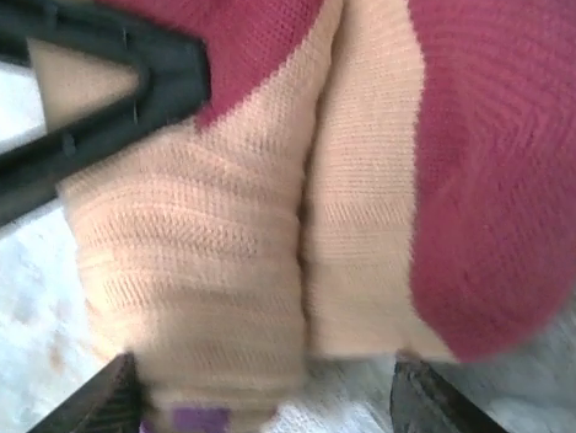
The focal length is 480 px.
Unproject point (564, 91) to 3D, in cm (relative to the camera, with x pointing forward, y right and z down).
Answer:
(6.9, 3.9, -1.8)

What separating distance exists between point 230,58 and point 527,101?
0.178 feet

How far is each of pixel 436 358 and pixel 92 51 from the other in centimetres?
9.0

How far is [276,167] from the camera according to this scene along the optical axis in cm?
9.7

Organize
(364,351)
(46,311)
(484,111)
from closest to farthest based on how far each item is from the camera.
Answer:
(484,111), (364,351), (46,311)

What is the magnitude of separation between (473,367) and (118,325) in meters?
0.069

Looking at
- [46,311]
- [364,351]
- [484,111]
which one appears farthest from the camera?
[46,311]

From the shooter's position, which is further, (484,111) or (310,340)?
(310,340)

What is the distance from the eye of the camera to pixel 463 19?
78 mm

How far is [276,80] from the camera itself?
9.2 centimetres

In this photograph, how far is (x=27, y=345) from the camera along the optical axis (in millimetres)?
219

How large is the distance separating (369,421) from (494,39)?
7.9 cm

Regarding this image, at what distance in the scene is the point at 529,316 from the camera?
0.079m

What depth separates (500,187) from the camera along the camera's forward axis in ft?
0.248

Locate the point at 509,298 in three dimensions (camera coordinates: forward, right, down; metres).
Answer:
(0.078, 0.035, 0.013)

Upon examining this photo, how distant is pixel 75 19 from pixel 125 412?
0.077 metres

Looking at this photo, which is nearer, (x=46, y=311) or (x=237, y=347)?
(x=237, y=347)

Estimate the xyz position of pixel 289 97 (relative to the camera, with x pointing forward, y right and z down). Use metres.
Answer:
(0.094, 0.000, -0.023)

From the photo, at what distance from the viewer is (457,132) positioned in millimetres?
82

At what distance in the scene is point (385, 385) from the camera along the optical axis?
0.104 m

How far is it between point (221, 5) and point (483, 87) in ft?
0.170

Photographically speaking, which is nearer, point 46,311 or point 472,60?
point 472,60

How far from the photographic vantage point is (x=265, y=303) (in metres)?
0.099
